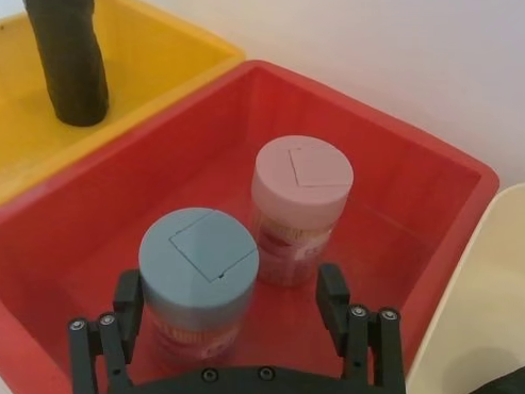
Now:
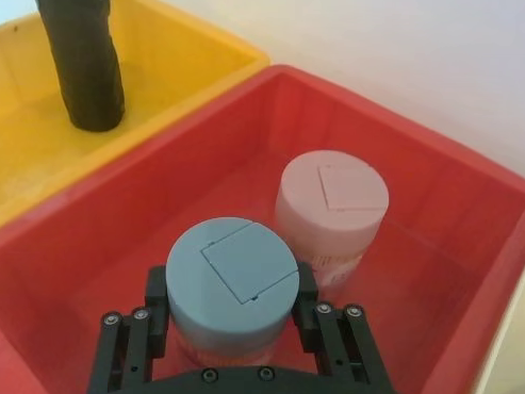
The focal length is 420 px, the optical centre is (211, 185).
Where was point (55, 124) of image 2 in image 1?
[42, 118]
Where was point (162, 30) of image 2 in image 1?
[144, 28]
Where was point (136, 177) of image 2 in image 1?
[121, 164]
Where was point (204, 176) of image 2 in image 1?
[186, 164]
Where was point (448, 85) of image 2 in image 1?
[410, 77]
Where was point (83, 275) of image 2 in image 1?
[72, 257]
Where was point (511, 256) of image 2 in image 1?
[461, 225]
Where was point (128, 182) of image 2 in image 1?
[113, 168]
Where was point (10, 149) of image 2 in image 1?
out of view
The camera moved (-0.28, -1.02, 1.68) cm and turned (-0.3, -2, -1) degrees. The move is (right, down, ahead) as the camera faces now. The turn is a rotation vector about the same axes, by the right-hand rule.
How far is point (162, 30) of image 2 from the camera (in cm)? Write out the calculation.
In image 1: (144, 28)
Lens distortion: small
Corrected for the turn = (144, 28) rotated by (0.3, 2, 1) degrees = (162, 25)
Disparity in y = 25 - 30 = -5 px, too small to triangulate
Depth by eye: about 35.0 cm
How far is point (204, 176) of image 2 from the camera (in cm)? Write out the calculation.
In image 1: (186, 164)
Lens distortion: small
Corrected for the turn = (186, 164) rotated by (0.3, 2, 1) degrees = (201, 162)
Disparity in y = 162 - 176 = -14 px
Pixels from centre = 162 - 185 = -23 px
Depth = (focal length * move down - pixels from centre * move ahead) / disparity = (420 * (-1.02) - (-23) * 1.68) / (-14) = (-428.4 - (-38.64)) / (-14) = -389.76 / (-14) = 27.8 cm
